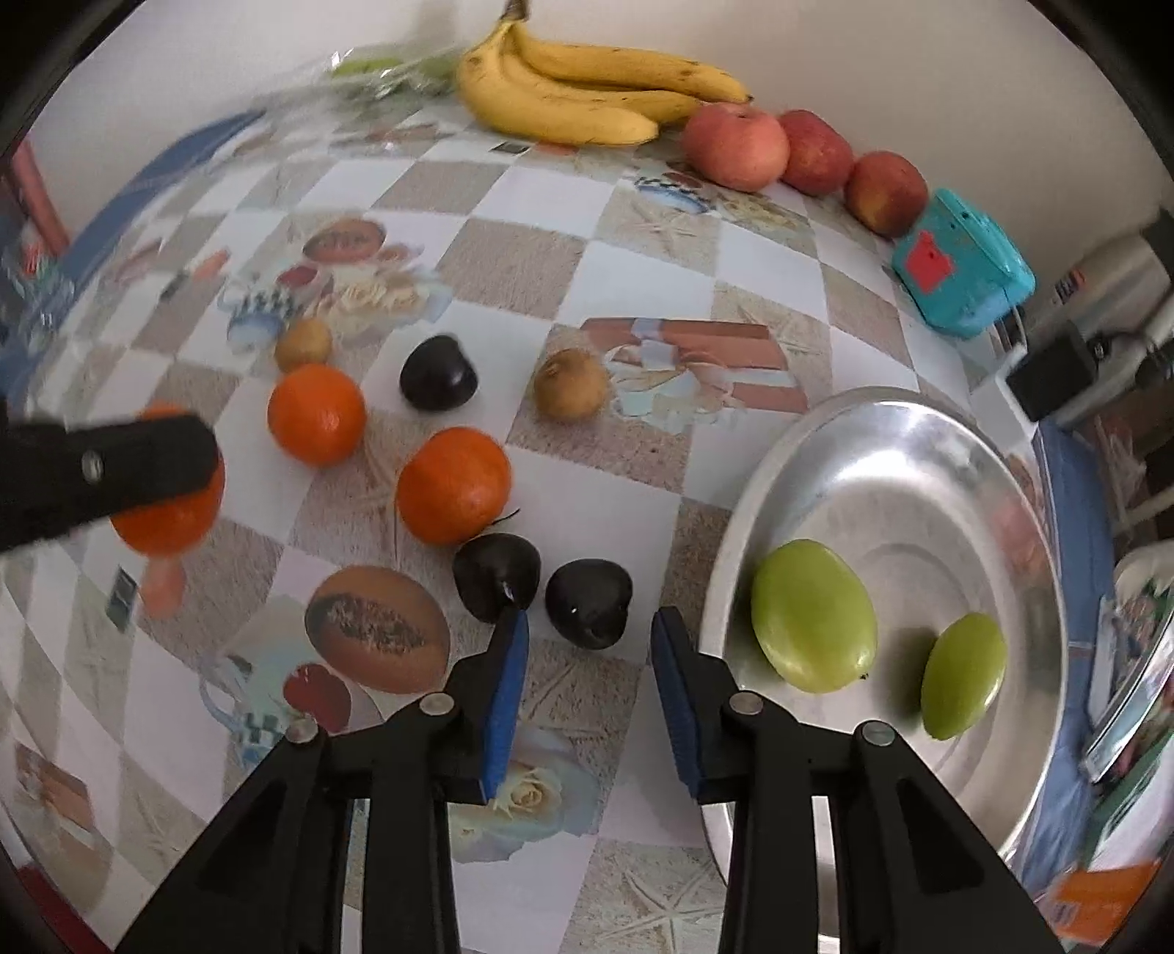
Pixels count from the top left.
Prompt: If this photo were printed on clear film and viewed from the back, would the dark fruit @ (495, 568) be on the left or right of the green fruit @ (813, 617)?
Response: Right.

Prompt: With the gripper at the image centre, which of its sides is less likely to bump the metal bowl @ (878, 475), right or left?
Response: Left.

